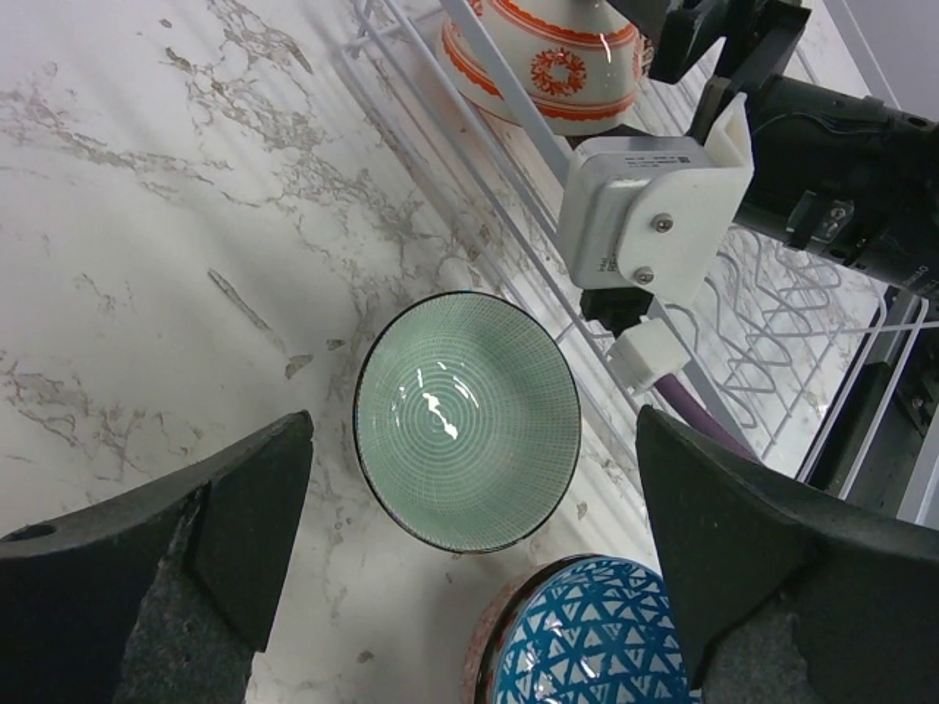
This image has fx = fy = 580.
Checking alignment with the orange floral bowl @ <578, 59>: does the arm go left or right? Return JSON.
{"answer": "right"}
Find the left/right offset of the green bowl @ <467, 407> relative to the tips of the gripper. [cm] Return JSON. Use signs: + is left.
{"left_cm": 0.4}
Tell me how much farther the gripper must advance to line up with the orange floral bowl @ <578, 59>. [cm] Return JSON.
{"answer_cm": 20.7}
